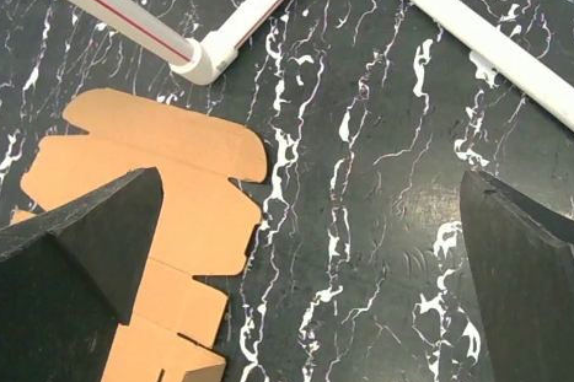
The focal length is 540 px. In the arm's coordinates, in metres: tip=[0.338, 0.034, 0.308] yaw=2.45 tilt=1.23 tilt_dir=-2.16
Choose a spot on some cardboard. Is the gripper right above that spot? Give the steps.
Cardboard: at (165, 370)
Spot straight below the gripper: (435, 261)
Offset right in the picture ≈ -0.234 m
Offset up in the picture ≈ -0.081 m
Picture right, in the arm's axes = (cos(yaw), sin(yaw)) = (cos(2.45), sin(2.45)) = (-0.770, 0.638)
Picture up, in the arm's axes = (-sin(yaw), cos(yaw)) = (-0.638, -0.770)
Move = offset right × picture right + offset up × picture up = -0.234 × (-0.770, 0.638) + (-0.081) × (-0.638, -0.770) = (0.232, -0.087) m
New position = tip + move = (0.338, 0.034) + (0.232, -0.087) = (0.570, -0.053) m
Length of the move = √(0.232² + (-0.087)²) = 0.248 m
Lined up (within 0.02 m)? 0.248 ≥ 0.02, so no
